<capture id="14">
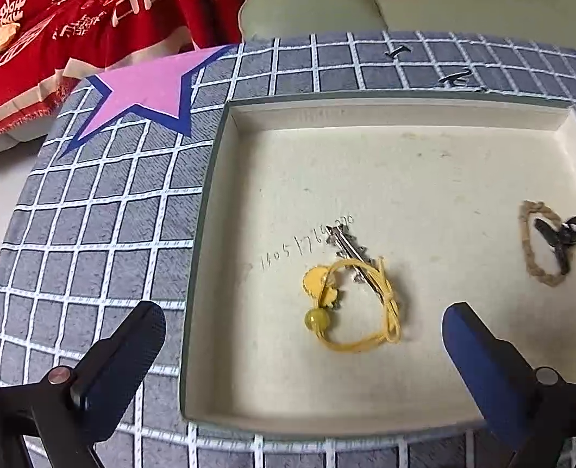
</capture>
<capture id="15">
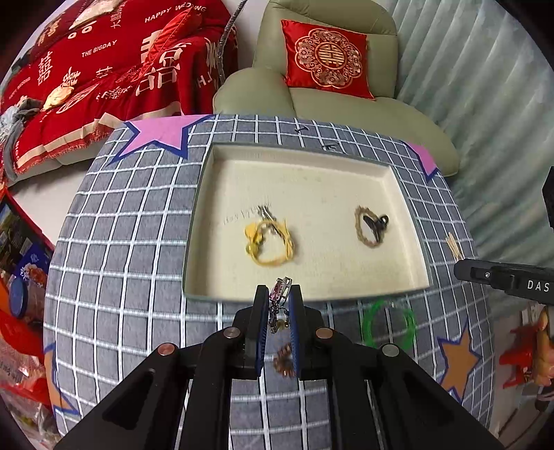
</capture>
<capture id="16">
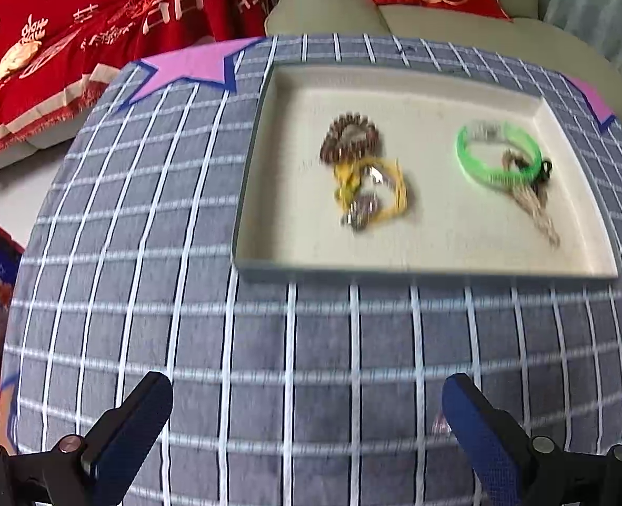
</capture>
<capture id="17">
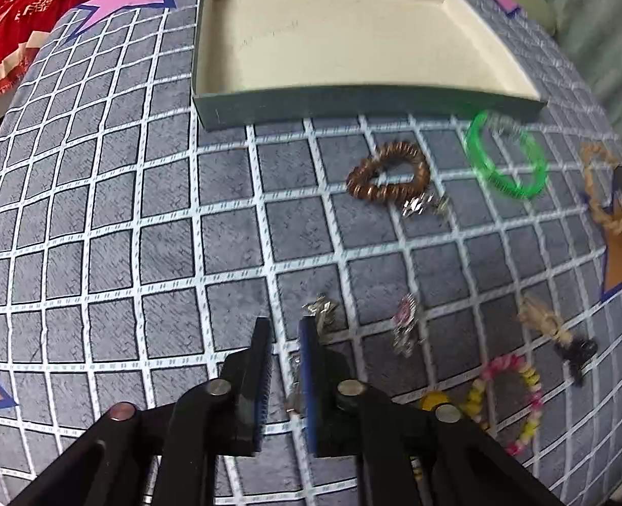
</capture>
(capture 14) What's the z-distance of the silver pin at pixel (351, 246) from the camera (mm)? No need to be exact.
200 mm
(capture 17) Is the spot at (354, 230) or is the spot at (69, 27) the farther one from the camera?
The spot at (69, 27)
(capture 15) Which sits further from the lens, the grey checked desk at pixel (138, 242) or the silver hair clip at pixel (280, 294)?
The grey checked desk
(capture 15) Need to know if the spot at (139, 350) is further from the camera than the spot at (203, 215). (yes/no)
No
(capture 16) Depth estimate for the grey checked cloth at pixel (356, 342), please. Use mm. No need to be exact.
190 mm
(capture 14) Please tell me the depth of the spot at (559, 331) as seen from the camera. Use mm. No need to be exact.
155 mm
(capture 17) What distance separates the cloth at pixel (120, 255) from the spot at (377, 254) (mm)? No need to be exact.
153 mm
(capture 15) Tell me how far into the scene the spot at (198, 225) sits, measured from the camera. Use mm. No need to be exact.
229 mm
